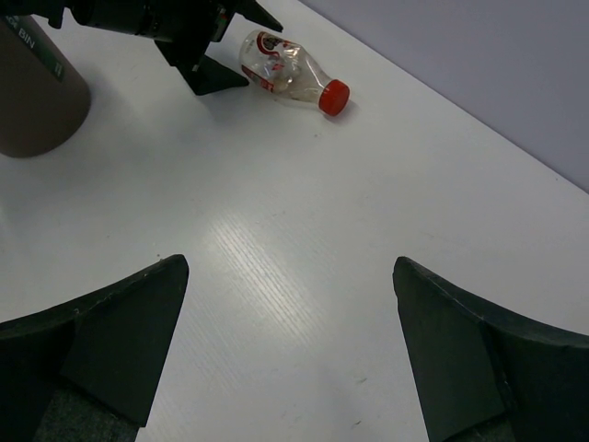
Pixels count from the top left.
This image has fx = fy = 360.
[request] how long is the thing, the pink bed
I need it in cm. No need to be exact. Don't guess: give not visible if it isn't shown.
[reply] not visible
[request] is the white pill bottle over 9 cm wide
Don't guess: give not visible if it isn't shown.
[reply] not visible
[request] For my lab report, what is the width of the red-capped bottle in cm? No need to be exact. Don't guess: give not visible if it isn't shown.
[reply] 6
